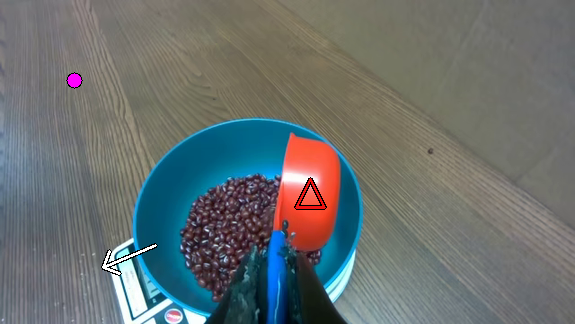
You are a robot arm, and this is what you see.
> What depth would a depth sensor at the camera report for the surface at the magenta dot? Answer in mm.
476
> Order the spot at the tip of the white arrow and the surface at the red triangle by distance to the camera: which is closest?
surface at the red triangle
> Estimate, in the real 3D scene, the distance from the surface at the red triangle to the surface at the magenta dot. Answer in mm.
516
